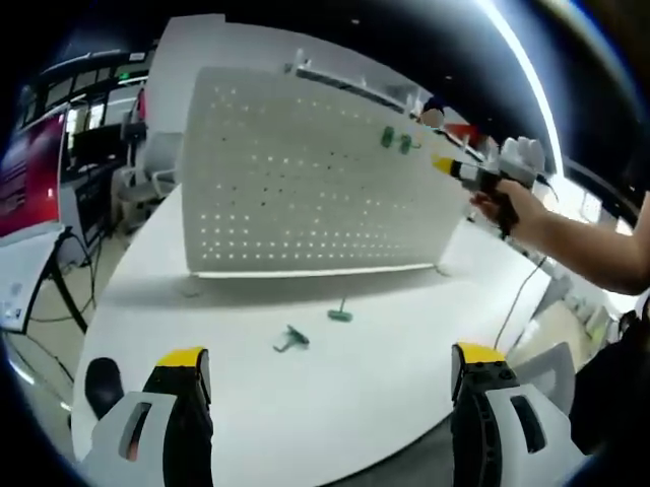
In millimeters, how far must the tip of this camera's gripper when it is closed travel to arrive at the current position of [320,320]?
245

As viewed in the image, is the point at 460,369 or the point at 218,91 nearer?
the point at 460,369

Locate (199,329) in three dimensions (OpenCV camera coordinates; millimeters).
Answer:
(-196, 123, 270)

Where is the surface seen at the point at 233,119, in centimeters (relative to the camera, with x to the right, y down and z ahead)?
(-14.1, -19.1, 25.5)

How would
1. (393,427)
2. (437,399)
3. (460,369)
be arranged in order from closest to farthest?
1. (460,369)
2. (393,427)
3. (437,399)

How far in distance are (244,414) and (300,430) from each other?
2.68 inches

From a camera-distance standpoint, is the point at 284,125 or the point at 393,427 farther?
the point at 284,125

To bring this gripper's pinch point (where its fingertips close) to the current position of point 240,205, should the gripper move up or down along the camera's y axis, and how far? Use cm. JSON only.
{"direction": "up", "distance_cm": 12.1}

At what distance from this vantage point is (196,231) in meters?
0.32

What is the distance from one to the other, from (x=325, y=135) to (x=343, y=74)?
2.94 m

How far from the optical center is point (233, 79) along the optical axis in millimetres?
219

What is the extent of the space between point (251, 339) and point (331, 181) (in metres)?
0.29

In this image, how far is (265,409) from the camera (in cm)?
19.8

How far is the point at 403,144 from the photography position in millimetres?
385

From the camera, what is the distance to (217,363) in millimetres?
233

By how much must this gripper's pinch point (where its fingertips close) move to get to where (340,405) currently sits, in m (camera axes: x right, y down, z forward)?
(0.018, 0.153, 0.101)

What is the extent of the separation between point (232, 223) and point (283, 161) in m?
0.14

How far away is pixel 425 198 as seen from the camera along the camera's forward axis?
48.6 centimetres

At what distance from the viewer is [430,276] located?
590 mm

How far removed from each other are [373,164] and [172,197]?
759 mm

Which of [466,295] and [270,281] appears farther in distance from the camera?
[466,295]

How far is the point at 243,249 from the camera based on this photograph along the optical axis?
374 mm

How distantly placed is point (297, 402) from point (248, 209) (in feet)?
0.99

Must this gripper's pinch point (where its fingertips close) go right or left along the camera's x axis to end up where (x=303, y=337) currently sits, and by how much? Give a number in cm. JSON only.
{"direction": "left", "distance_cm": 3.5}

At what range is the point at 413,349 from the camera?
0.33m

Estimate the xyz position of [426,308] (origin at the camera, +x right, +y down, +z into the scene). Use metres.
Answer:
(0.224, 0.139, 0.446)

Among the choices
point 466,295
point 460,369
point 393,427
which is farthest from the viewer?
point 466,295
